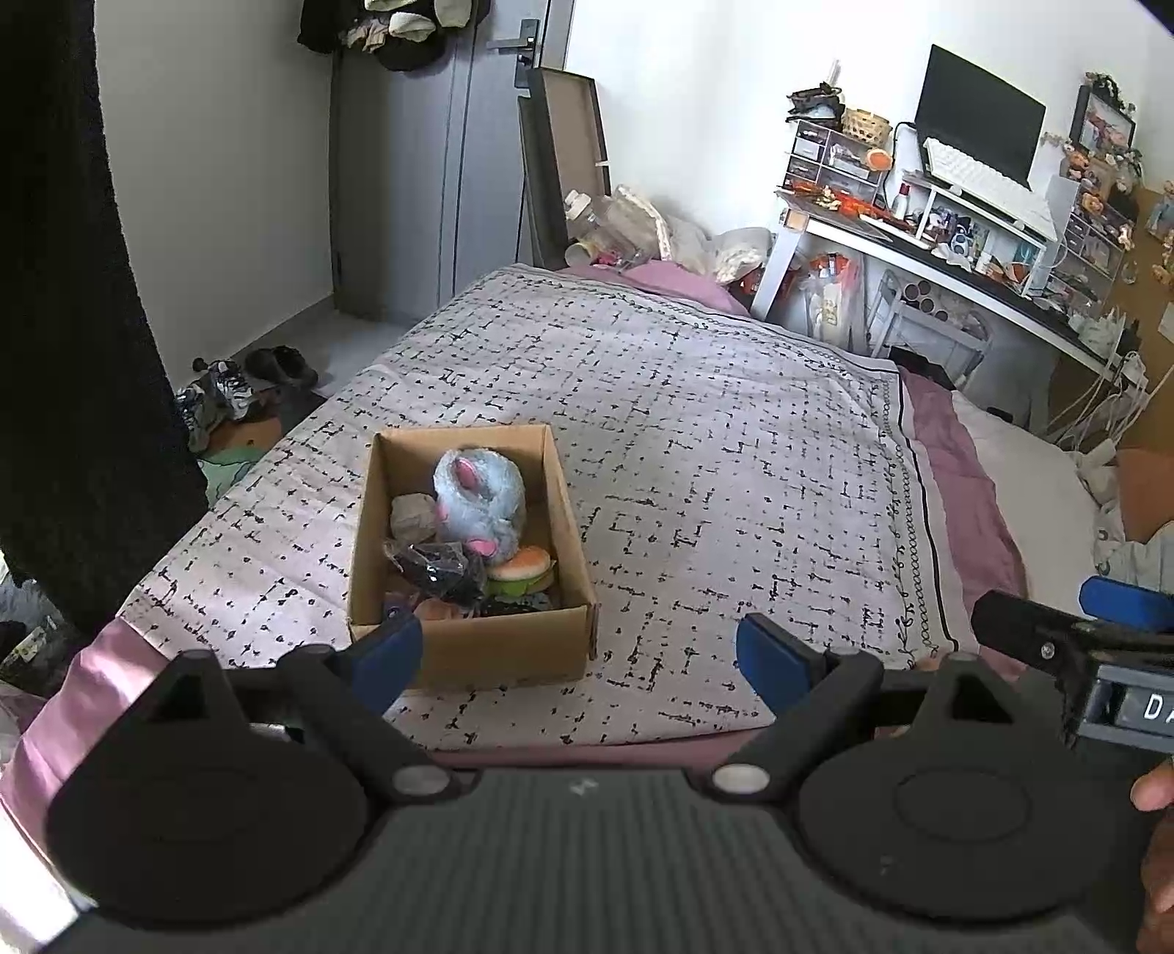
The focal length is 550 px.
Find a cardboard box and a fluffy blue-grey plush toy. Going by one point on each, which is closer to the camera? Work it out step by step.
Cardboard box: pixel (532, 647), depth ≈ 33.3 cm
Fluffy blue-grey plush toy: pixel (478, 485), depth ≈ 43.6 cm
Comparison: 33.3 < 43.6
Answer: cardboard box
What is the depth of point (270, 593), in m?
0.398
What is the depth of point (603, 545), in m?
0.490
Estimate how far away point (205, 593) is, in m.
0.377
